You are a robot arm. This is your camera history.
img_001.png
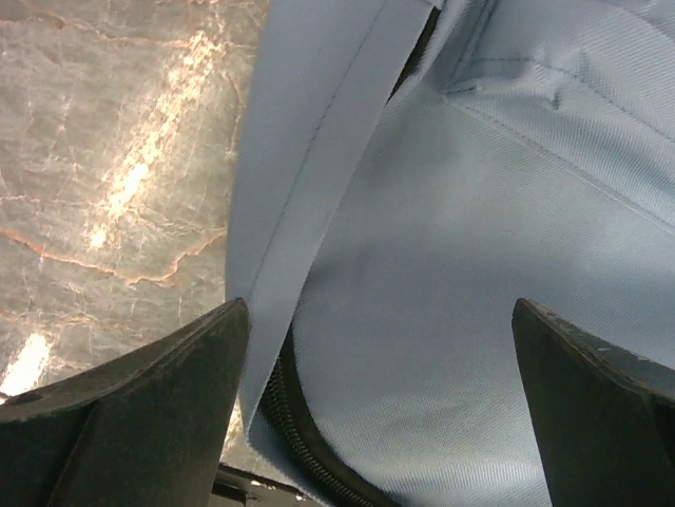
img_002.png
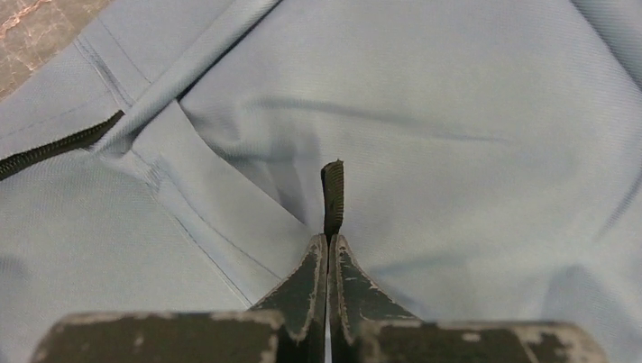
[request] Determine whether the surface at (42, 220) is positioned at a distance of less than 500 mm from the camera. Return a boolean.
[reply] true
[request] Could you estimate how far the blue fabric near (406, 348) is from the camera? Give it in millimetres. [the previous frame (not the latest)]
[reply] approximately 213 mm
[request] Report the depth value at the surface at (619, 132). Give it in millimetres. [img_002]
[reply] approximately 172 mm
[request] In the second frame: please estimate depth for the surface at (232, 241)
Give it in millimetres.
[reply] approximately 180 mm
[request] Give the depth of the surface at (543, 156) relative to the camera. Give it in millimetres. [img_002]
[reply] approximately 178 mm
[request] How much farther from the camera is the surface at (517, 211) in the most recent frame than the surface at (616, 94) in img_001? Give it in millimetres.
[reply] 28 mm
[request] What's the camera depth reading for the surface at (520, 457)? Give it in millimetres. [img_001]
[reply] approximately 209 mm
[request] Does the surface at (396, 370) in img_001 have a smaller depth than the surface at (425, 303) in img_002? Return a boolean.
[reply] false
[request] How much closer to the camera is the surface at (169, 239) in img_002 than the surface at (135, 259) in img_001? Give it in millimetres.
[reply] 41 mm
